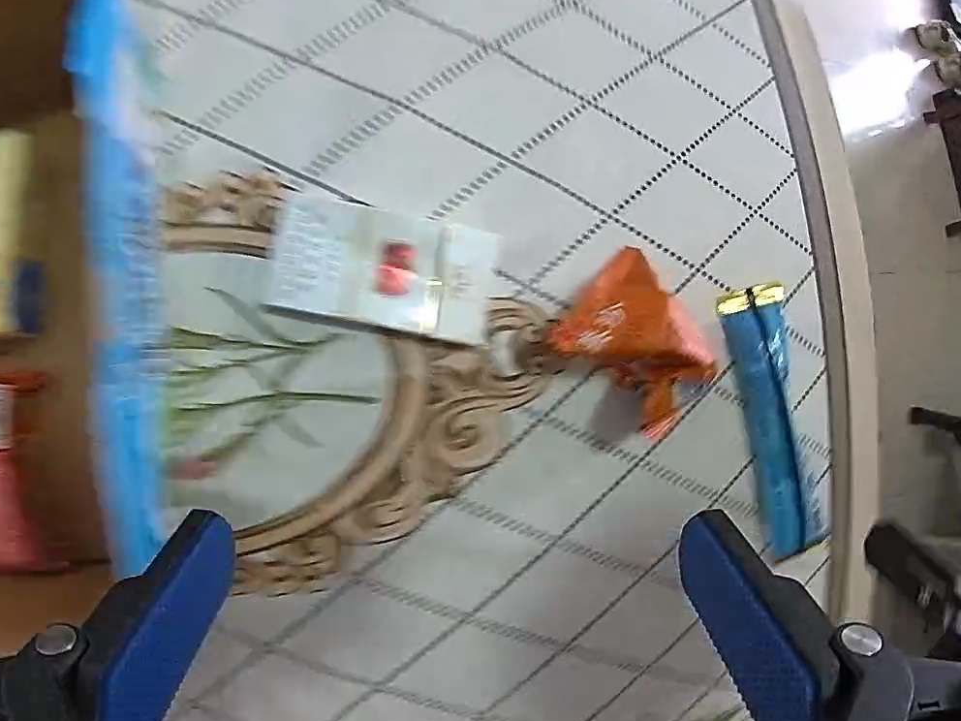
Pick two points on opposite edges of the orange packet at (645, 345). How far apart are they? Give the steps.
Physical size ≈ 7.1 cm
Endpoints: (585, 289), (684, 381)
Size in the image = √((684 - 585)² + (381 - 289)²) = 135 px
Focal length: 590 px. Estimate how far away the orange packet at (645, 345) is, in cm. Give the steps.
Distance from the camera = focal length · physical size / size in the image = 590 · 7.1 / 135 = 31.0 cm
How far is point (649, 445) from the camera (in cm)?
30.6
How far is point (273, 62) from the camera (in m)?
0.27
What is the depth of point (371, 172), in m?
0.28
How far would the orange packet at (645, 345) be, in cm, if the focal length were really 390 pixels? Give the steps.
Distance from the camera = focal length · physical size / size in the image = 390 · 7.1 / 135 = 20.5 cm
